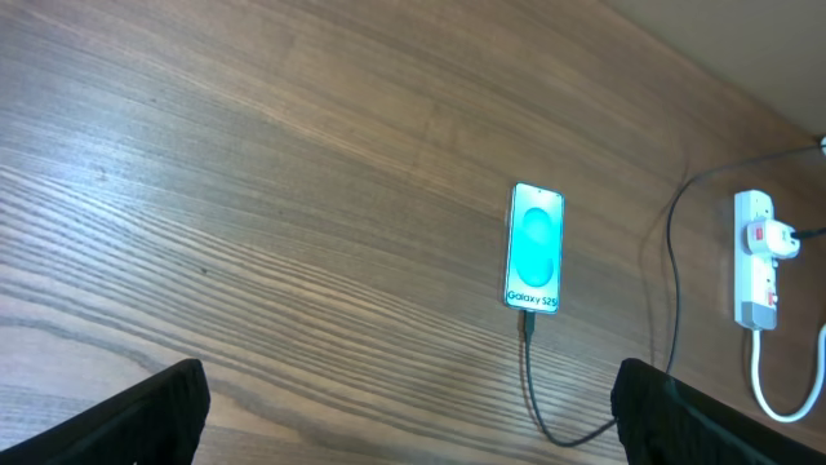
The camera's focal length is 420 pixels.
How far is the phone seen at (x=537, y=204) laterally from where the fingertips are, in inches? Count right as positive.
5.7

find the forward offset of the phone from the fingertips along the tool axis
Use inches.
15.3

